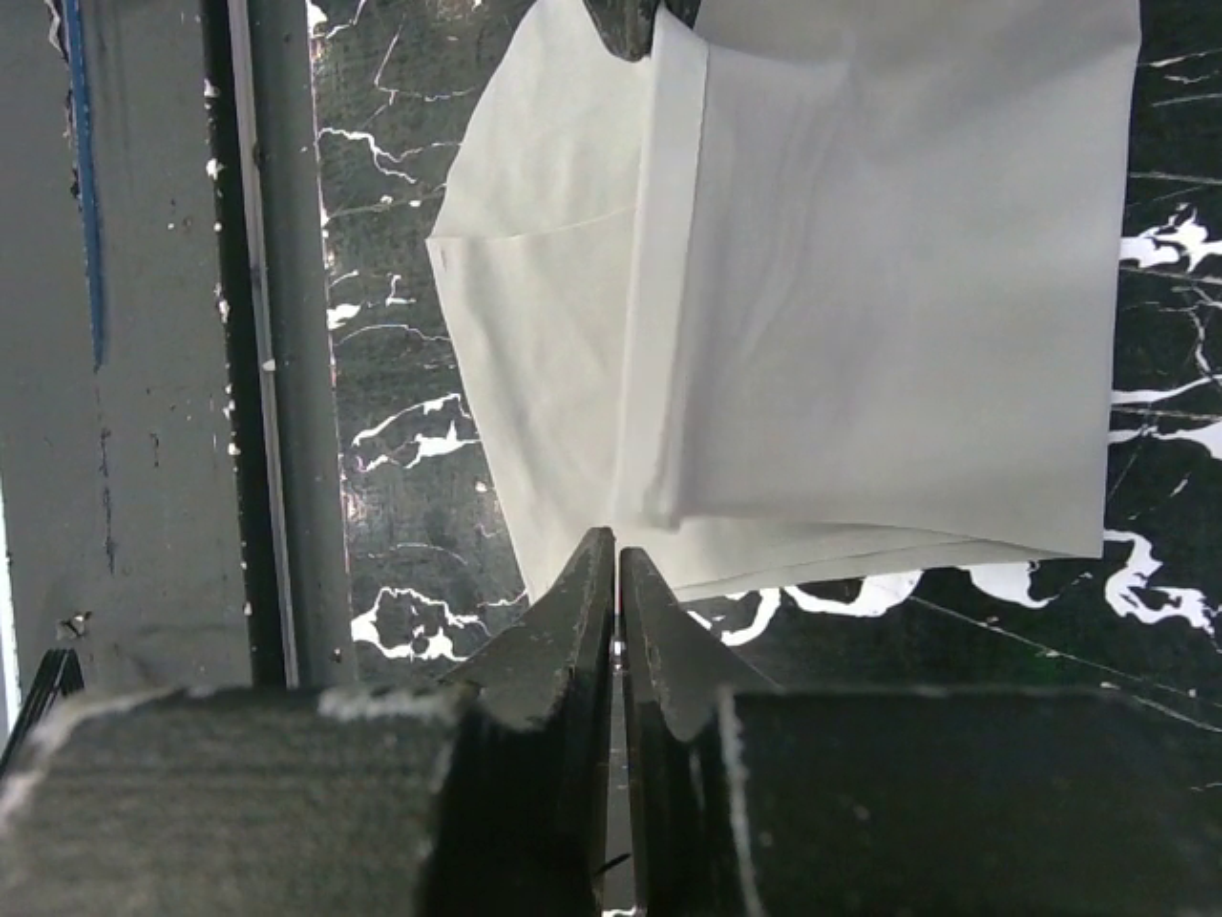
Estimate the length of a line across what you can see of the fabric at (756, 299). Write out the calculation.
True size ≈ 18.2 cm
Edge pixels: (442, 299), (1114, 299)
Apparent size = 1114 − 442 = 672 px
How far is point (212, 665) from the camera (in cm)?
26.9
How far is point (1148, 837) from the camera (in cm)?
3.0
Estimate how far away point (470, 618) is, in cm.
23.7
